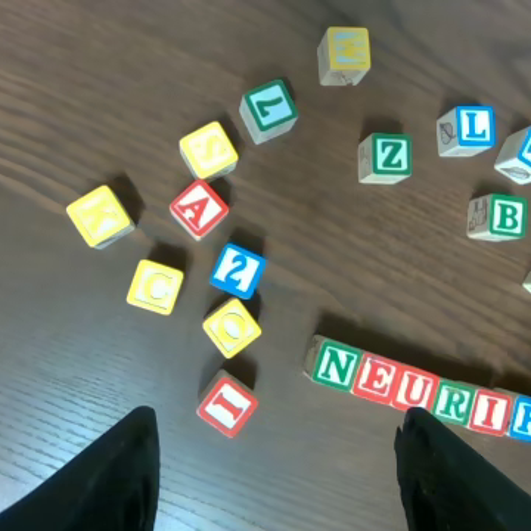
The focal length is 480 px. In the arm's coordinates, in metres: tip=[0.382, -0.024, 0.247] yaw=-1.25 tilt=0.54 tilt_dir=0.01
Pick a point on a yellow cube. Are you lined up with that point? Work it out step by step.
Yellow cube: at (230, 326)
Where the gripper would land: (209, 336)
Gap right in the image: about 0.014 m
Gap up in the image: about 0.007 m
Image right, in the arm's axes = (cos(yaw), sin(yaw)) = (cos(-1.25), sin(-1.25)) = (0.315, -0.949)
Image up, in the arm's axes = (-sin(yaw), cos(yaw)) = (0.949, 0.315)
Move = gap right * image right + gap up * image up = 0.014 * (0.315, -0.949) + 0.007 * (0.949, 0.315) = (0.011, -0.011) m
Target = tip + move = (0.382, -0.024) + (0.011, -0.011) = (0.393, -0.035) m
Length of the move = sqrt(0.011^2 + (-0.011)^2) = 0.016 m
Lined up (within 0.02 m)? 0.016 < 0.02, so yes
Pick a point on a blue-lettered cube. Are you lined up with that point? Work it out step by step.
Blue-lettered cube: at (466, 127)
Where the gripper would land: (209, 336)
Gap right in the image: about 0.184 m
Gap up in the image: about 0.152 m
Image right, in the arm's axes = (cos(yaw), sin(yaw)) = (cos(-1.25), sin(-1.25)) = (0.315, -0.949)
Image up, in the arm's axes = (-sin(yaw), cos(yaw)) = (0.949, 0.315)
Move = gap right * image right + gap up * image up = 0.184 * (0.315, -0.949) + 0.152 * (0.949, 0.315) = (0.202, -0.127) m
Target = tip + move = (0.382, -0.024) + (0.202, -0.127) = (0.584, -0.151) m
Length of the move = sqrt(0.202^2 + (-0.127)^2) = 0.239 m
Lined up (within 0.02 m)? 0.239 >= 0.02, so no
